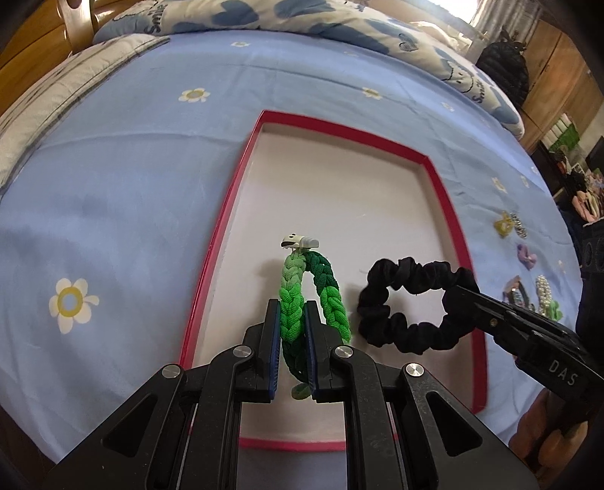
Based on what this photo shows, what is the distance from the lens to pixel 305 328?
0.10m

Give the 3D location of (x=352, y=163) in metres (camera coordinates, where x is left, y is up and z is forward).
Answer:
(-0.067, 0.095, 0.240)

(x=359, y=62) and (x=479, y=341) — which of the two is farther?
(x=359, y=62)

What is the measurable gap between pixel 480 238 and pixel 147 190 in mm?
386

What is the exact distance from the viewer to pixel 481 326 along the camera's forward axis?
99 mm

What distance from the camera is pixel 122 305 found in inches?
4.92

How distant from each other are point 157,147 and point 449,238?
0.32 m

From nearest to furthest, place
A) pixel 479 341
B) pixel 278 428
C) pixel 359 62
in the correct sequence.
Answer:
pixel 278 428
pixel 479 341
pixel 359 62

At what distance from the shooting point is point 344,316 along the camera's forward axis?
11.2 cm

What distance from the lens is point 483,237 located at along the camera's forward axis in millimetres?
237

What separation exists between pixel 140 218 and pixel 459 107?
89.3cm

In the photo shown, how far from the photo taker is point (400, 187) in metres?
0.24

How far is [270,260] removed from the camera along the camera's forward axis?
167 millimetres

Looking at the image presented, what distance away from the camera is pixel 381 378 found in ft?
0.22

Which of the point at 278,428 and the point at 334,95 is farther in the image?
the point at 334,95

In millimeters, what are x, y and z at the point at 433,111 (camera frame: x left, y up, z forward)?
(-335, 326, 404)

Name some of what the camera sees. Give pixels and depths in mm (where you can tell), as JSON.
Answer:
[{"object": "red-rimmed tray", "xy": [439, 196], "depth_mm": 220}, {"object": "green braided band", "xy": [302, 301]}, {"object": "black scrunchie", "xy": [411, 301], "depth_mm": 170}, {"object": "bed", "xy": [150, 181], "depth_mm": 182}]

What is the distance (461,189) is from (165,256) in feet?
1.25
